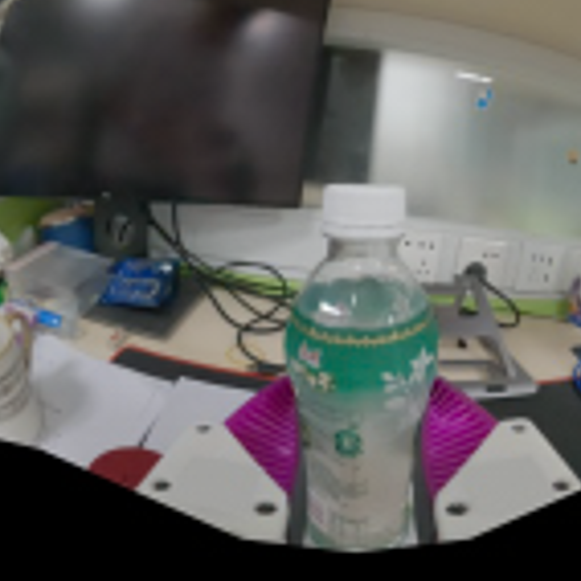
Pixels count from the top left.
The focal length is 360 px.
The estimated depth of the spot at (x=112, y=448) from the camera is 24.7 cm.
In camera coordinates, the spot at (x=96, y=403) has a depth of 29.1 cm.
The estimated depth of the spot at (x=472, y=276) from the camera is 49.2 cm.
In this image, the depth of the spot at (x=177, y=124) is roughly 41.6 cm.
